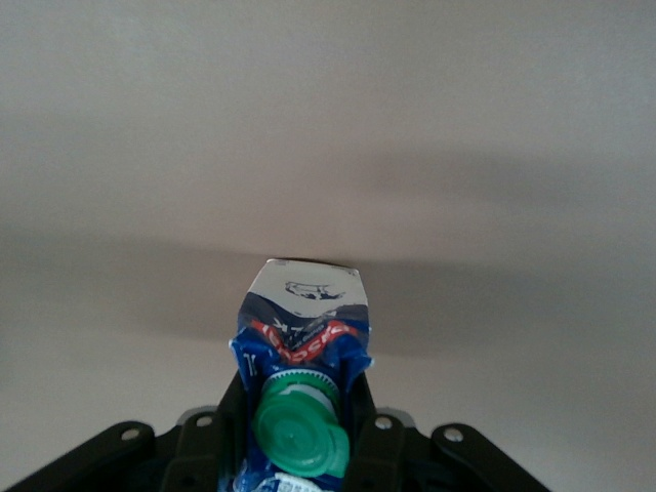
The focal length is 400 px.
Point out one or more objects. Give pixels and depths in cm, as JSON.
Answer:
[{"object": "green cap", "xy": [300, 431], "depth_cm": 14.5}]

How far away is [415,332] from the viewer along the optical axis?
13.46 inches

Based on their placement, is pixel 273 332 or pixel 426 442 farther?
pixel 273 332

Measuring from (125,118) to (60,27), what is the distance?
67mm

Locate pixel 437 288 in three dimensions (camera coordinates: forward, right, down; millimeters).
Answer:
(326, 88, 34)

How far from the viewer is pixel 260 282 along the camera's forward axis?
26.8 centimetres

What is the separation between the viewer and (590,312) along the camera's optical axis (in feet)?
1.08

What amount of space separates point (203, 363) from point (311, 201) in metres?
0.18

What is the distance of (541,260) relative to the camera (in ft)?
1.03

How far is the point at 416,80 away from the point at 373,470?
0.819 ft

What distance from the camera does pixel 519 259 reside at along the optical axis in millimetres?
316

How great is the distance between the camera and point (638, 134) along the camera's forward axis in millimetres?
280

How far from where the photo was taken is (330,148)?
28.8 centimetres

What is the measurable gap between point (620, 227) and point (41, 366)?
512mm

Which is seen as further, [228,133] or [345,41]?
[228,133]

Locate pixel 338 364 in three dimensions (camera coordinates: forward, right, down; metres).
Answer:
(0.184, 0.004, 0.054)

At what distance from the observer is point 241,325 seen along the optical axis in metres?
0.20

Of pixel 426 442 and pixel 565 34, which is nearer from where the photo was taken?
pixel 426 442
